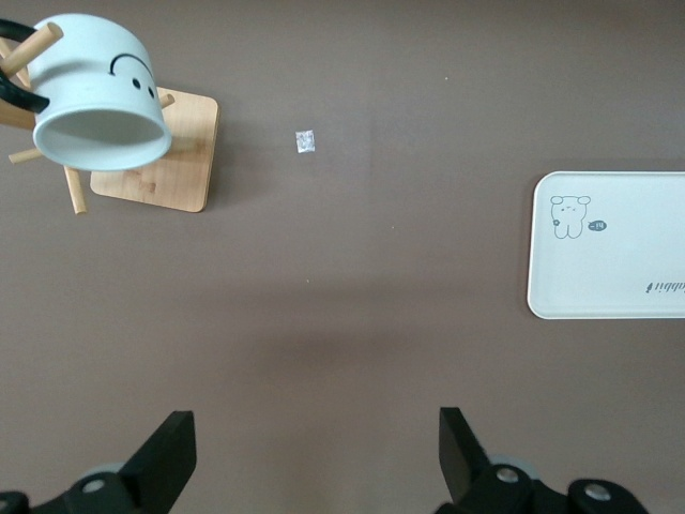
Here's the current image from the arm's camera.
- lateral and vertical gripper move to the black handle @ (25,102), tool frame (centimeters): left: 20.3, up: 15.8
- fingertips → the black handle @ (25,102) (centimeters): 28.6
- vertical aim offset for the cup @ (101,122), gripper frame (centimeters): up: 15.9
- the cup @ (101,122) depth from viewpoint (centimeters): 33.3
